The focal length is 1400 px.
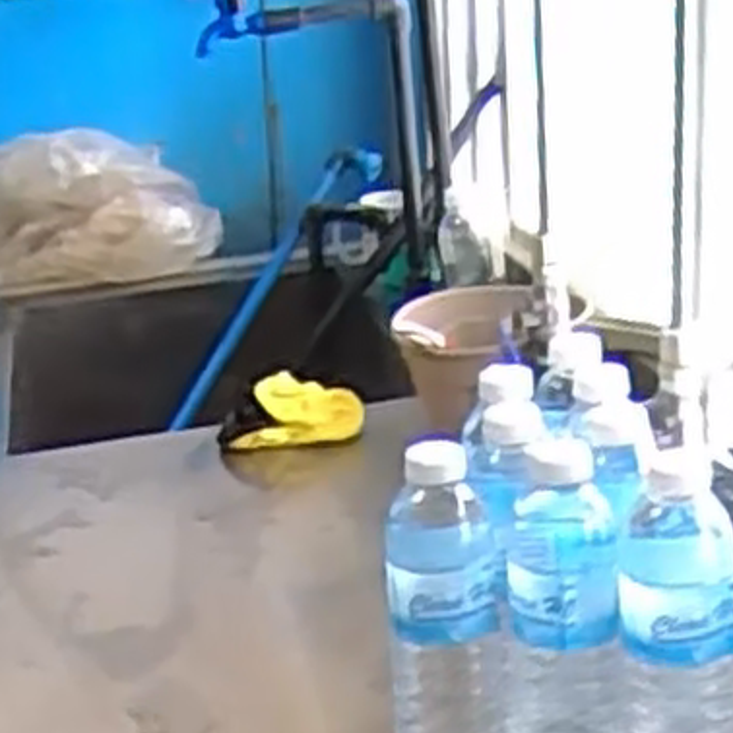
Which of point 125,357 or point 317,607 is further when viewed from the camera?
point 125,357

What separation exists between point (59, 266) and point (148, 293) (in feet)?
0.400

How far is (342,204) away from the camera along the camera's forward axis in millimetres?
1752

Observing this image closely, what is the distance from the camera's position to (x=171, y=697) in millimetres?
915

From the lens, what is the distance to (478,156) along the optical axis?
1.720 meters

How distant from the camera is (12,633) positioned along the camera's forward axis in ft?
3.259

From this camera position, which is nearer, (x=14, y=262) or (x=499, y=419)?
(x=499, y=419)

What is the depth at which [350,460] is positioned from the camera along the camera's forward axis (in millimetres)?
1262

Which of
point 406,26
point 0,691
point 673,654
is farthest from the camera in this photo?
point 406,26

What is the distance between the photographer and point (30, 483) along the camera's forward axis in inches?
49.04

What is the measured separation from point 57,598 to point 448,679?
392 millimetres

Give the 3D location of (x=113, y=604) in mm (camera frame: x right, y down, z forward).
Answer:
(-189, 178, 1044)

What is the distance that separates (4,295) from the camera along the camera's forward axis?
1.827 meters

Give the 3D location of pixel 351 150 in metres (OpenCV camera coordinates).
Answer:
(-0.018, -0.271, 1.750)

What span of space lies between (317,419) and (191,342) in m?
0.576

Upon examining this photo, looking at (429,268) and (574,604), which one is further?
(429,268)

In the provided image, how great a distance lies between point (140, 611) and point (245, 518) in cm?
13.3

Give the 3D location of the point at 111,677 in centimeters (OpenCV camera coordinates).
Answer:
(-17.5, 21.4, 95.9)

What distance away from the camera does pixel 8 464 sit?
127.3 centimetres

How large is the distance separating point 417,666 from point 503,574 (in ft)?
0.228

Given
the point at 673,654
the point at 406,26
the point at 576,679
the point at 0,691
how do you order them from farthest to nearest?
the point at 406,26, the point at 0,691, the point at 576,679, the point at 673,654

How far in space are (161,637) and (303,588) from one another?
0.362 ft

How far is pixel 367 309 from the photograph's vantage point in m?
1.669
